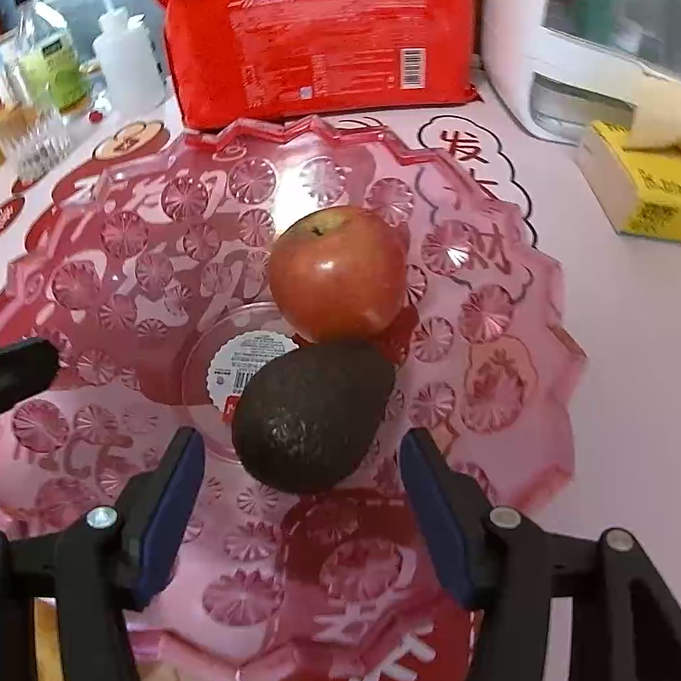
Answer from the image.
**Question:** Width across the dark avocado at pixel 306,422, please.
**Answer:** 5.3 centimetres

**Question:** I need to know which of the dark avocado at pixel 306,422 and the pink plastic fruit tray at pixel 142,273 is farther from the camera.
**Answer:** The pink plastic fruit tray

**Question:** Work out how far the red apple at pixel 336,271 is from the camera's viewpoint.
**Answer:** 17.6 centimetres

